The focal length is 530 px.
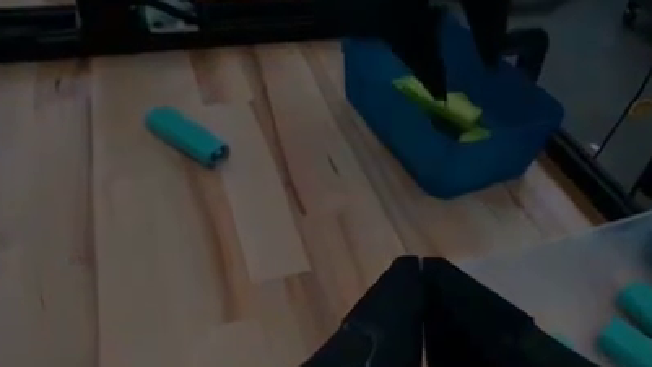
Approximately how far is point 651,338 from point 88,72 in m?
0.517

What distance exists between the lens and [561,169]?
45.9 centimetres

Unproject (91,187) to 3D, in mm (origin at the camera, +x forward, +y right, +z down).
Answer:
(404, -172, 3)

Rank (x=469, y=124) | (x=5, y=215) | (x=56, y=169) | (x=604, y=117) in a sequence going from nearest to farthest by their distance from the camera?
(x=5, y=215) → (x=56, y=169) → (x=469, y=124) → (x=604, y=117)

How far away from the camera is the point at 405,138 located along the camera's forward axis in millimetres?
429

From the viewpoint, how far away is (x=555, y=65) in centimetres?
236.2

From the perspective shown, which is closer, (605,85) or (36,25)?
(36,25)

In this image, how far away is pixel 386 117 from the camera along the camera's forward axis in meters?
0.450

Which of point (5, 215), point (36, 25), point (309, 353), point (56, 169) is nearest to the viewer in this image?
point (309, 353)

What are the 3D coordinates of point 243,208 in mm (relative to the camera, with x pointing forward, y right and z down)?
(400, -61, 19)

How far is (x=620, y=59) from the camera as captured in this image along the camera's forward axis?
2459 mm

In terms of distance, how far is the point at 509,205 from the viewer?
0.421m

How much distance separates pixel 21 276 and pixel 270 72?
0.960 ft

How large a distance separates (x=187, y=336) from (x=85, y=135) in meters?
0.214

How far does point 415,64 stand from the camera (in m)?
0.346

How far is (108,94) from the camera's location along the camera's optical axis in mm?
489

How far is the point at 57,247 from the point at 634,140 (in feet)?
7.051

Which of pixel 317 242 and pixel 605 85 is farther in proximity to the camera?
pixel 605 85

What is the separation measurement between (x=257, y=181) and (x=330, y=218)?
68 mm

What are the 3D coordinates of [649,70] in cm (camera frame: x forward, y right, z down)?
(237.7, 154.3, -54.0)

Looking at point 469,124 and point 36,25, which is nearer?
point 469,124

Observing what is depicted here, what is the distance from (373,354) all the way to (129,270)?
321 millimetres

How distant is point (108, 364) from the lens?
1.002 feet
